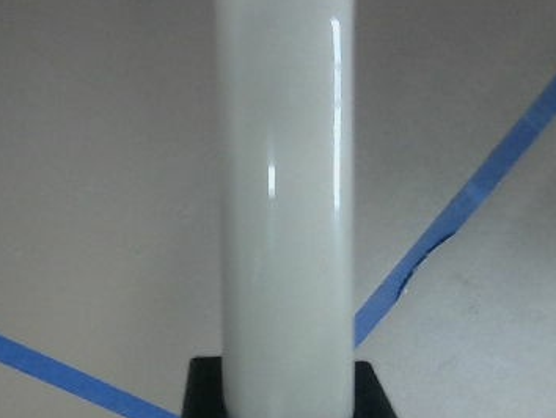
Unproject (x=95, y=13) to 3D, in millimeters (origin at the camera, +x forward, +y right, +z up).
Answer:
(211, -53, 57)

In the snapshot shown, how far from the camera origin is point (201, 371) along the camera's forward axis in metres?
0.142

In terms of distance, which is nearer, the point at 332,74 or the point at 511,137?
the point at 332,74

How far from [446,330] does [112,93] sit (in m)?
0.151

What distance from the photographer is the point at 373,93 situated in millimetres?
238

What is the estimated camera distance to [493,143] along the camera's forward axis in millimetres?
253

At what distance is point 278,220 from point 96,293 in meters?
0.139

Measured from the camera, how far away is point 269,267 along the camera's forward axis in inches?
4.91

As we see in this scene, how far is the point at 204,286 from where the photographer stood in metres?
0.252

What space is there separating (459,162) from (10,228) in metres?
0.150

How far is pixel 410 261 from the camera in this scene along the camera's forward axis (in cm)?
26.5

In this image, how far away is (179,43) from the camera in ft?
0.720

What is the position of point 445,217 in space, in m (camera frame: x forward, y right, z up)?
(0.260, 0.058, -0.003)

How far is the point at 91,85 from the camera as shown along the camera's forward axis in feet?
0.717

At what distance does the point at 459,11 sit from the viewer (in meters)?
0.233

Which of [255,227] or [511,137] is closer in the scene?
[255,227]

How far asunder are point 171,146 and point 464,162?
0.324ft

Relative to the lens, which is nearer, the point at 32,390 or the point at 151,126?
the point at 151,126

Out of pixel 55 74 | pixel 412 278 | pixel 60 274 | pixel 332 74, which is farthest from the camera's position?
pixel 412 278

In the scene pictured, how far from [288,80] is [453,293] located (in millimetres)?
173

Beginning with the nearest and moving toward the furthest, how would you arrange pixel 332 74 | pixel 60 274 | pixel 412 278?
pixel 332 74
pixel 60 274
pixel 412 278

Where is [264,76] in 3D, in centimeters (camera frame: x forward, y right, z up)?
(12.1, -0.2, 2.2)

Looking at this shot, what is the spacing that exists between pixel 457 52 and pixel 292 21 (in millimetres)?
131
